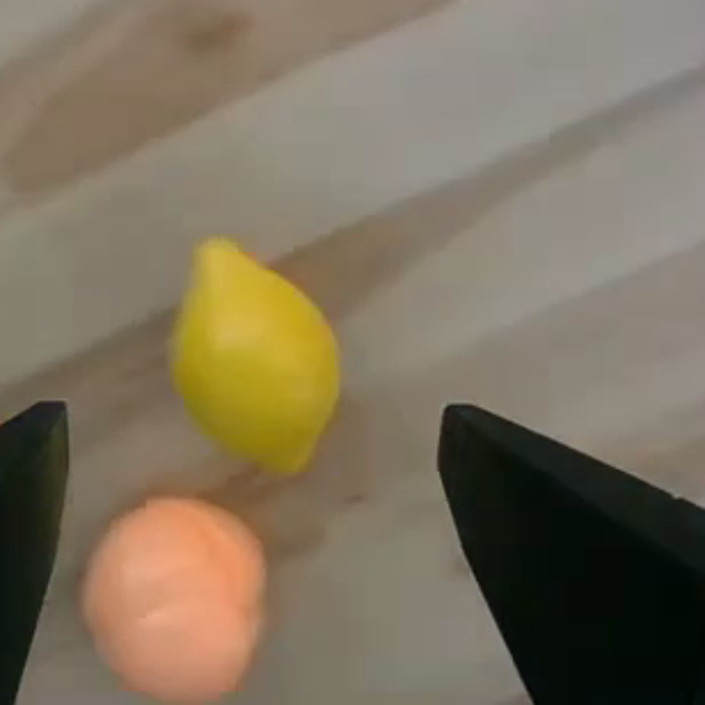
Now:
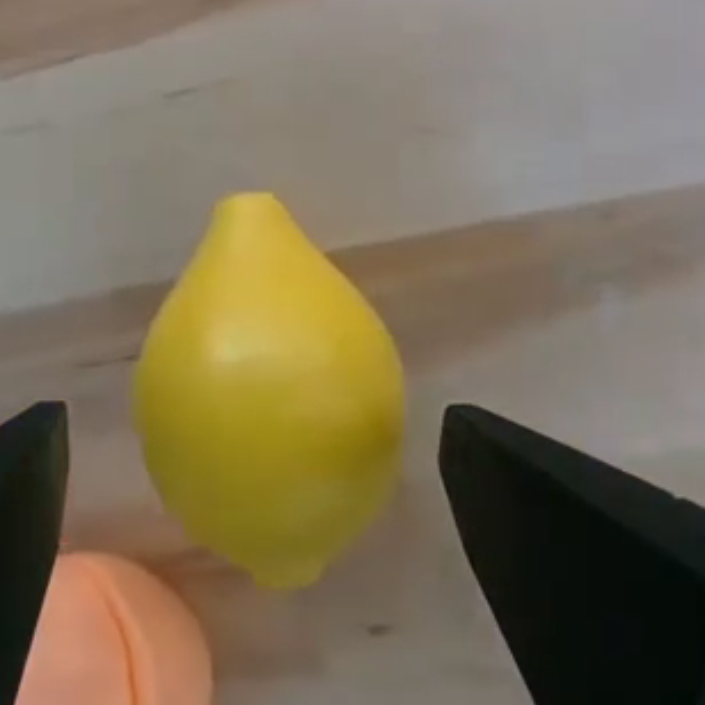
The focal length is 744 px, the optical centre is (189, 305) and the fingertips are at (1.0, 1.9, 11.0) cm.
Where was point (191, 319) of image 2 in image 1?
[204, 321]
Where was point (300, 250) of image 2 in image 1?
[254, 266]
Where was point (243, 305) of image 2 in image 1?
[227, 310]
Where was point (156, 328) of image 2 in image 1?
[182, 333]
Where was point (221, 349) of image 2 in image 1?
[221, 340]
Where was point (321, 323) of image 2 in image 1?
[276, 312]
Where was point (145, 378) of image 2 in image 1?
[180, 371]
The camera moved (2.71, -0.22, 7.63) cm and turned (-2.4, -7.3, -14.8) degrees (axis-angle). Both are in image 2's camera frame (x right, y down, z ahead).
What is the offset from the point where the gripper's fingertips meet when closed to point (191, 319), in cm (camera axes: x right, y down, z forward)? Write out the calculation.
Same point in image 1: (204, 321)
Lens distortion: small
Corrected for the turn = (204, 321) rotated by (2.4, 7.3, 14.8) degrees = (298, 306)
Shift in x = 298 - 191 = 107 px
Pixels from centre = 298 - 189 = 109 px
Depth = (focal length * move right - pixels from centre * move ahead) / shift = (744 * 2.71 - 109 * 7.63) / 107 = (2016.24 - 831.67) / 107 = 1184.57 / 107 = 11.1 cm
Right of the camera = (x - centre x) * depth / focal length = (191 - 189) * 11.1 / 744 = 0.0 cm
Down from the camera = (y - centre y) * depth / focal length = (319 - 305) * 11.1 / 744 = 0.2 cm
From the fingertips = (right, down, depth) - fingertips = (0.0, 0.2, 11.1) - (1.0, 1.9, 11.0) = (-1.0, -1.7, 0.1) cm
Would the fingertips close on that exact spot? maybe
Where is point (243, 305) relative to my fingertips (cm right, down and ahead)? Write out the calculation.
Same point in image 1: (227, 310)
Lens distortion: small
Corrected for the turn = (227, 310) rotated by (2.4, 7.3, 14.8) degrees = (324, 301)
Shift in x = 324 - 243 = 81 px
Pixels from centre = 324 - 189 = 135 px
Depth = (focal length * move right - pixels from centre * move ahead) / shift = (744 * 2.71 - 135 * 7.63) / 81 = (2016.24 - 1030.05) / 81 = 986.19 / 81 = 12.2 cm
Right of the camera = (x - centre x) * depth / focal length = (243 - 189) * 12.2 / 744 = 0.9 cm
Down from the camera = (y - centre y) * depth / focal length = (305 - 305) * 12.2 / 744 = 0.0 cm
From the fingertips = (right, down, depth) - fingertips = (0.9, 0.0, 12.2) - (1.0, 1.9, 11.0) = (-0.1, -1.9, 1.2) cm
Would the fingertips close on that exact spot? no
